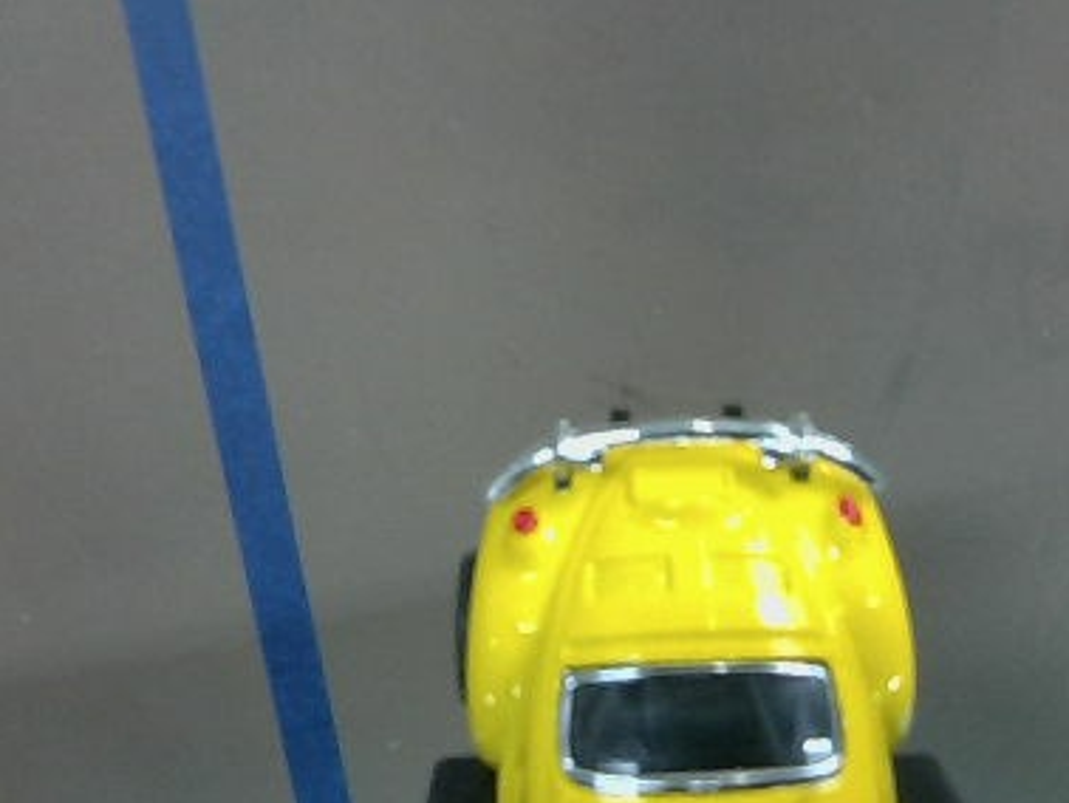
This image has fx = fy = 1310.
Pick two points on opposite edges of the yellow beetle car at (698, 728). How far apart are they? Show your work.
Actual size ≈ 4.5 cm
Opposite edges: (470, 728), (906, 728)
Size in pixels = 906 - 470 = 436 px
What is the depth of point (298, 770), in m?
0.262
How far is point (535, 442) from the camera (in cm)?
24.9
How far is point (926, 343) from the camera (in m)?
0.250
